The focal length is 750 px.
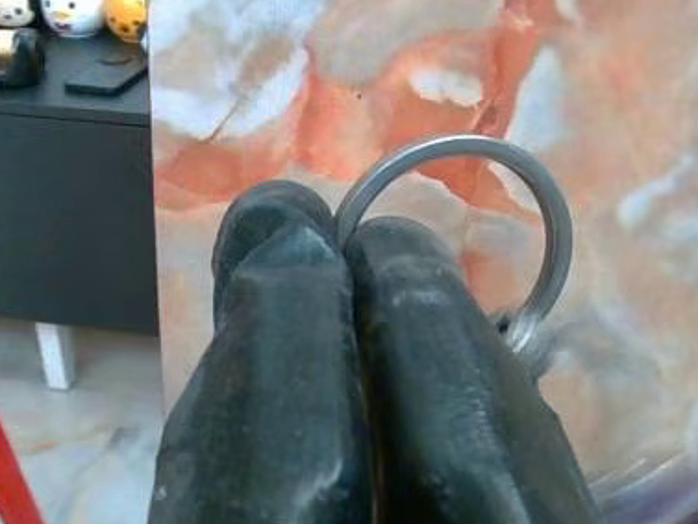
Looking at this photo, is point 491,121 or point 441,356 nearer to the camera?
point 441,356

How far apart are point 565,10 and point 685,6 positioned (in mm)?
36

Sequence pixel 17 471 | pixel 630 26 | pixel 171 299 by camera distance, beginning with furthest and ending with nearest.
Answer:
pixel 17 471 → pixel 171 299 → pixel 630 26

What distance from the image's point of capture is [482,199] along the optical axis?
0.266 meters

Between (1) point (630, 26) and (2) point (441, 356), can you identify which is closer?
(2) point (441, 356)

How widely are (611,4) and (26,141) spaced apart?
859 millimetres

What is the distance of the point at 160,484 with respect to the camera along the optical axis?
6.8 cm

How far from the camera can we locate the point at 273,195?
105 mm

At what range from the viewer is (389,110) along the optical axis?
25.3 cm

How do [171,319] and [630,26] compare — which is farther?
[171,319]

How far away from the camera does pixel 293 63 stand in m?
0.246

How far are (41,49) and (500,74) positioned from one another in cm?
90.0

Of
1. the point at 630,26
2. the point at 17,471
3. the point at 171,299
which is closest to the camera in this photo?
the point at 630,26

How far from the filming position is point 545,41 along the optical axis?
24.2 centimetres

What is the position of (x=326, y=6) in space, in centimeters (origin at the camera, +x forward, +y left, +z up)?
(23.8, 0.7, 8.0)

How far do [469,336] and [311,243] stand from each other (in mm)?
25

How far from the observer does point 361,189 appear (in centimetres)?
13.5

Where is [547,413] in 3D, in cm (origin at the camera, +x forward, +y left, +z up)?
(6.6, -1.7, -1.3)

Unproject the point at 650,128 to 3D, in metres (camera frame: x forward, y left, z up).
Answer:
(0.255, -0.099, 0.044)

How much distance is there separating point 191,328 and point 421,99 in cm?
12.6

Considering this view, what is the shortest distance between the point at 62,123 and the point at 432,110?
781 mm

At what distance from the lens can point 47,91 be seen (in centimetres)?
96.3

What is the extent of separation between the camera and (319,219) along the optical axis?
9.8cm
